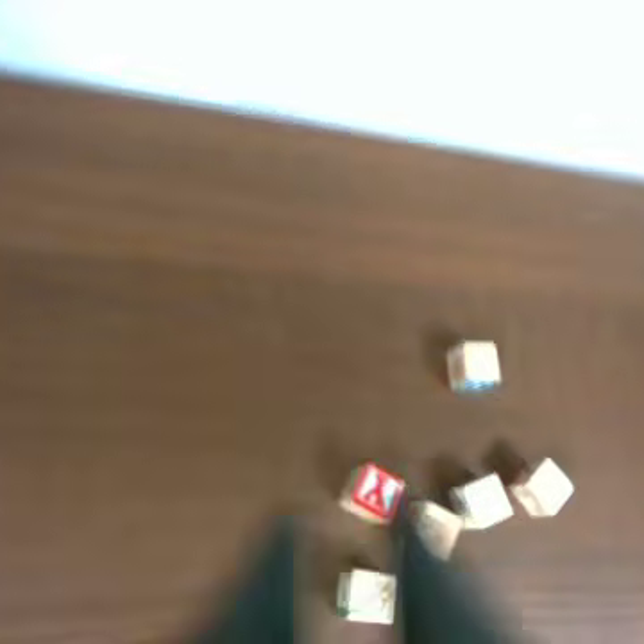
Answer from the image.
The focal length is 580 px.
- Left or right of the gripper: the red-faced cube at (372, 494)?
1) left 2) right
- 2
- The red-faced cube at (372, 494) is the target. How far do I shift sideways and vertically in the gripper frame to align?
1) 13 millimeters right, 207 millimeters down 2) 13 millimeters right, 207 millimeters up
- 1
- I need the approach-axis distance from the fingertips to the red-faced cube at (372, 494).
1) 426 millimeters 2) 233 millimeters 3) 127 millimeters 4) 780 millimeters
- 2
